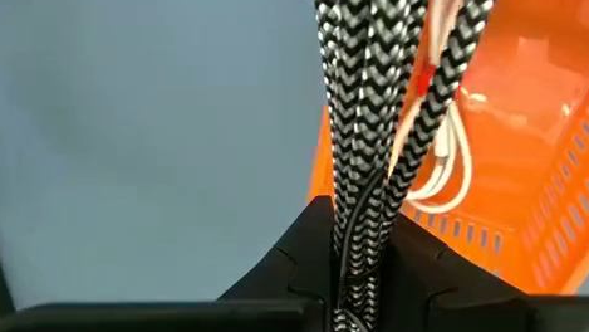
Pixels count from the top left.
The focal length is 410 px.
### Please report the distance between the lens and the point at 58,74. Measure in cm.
31 centimetres

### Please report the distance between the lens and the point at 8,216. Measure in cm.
43 centimetres

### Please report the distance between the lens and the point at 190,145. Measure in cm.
29 centimetres

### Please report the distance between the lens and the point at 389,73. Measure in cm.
6 centimetres

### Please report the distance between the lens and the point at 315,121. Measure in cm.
24 centimetres

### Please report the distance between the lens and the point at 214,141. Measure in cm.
28 centimetres

